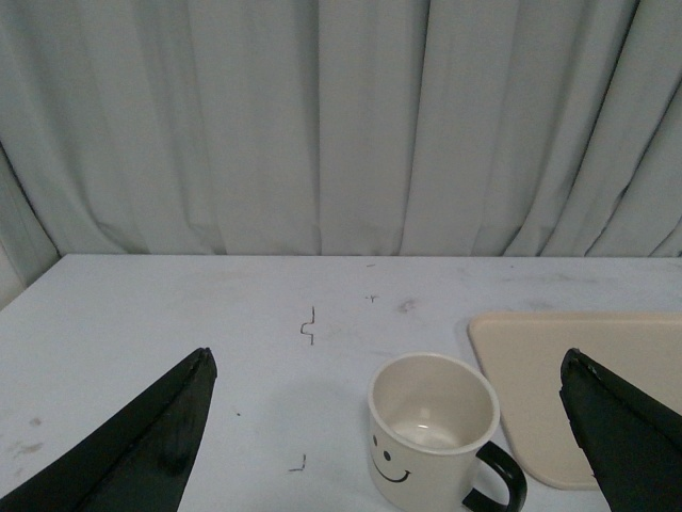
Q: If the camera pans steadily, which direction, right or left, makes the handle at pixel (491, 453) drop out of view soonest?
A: left
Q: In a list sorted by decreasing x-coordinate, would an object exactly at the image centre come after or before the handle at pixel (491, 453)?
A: after
